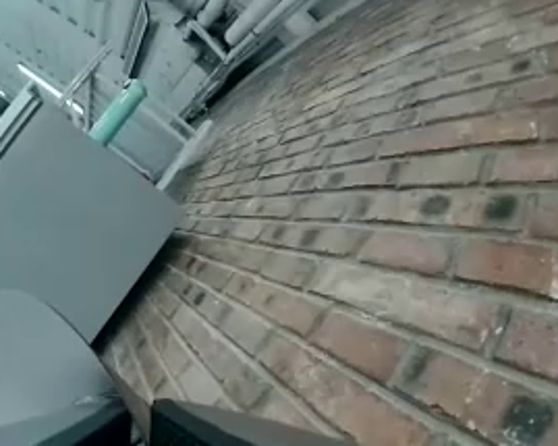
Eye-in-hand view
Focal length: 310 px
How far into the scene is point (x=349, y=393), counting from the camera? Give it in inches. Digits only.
12.0

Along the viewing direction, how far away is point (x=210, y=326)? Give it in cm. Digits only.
53.3

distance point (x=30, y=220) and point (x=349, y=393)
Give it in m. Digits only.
0.742

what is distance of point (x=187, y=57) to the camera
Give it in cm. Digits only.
180.9

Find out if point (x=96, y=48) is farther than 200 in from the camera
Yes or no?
no

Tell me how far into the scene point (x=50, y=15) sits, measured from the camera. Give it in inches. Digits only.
86.6

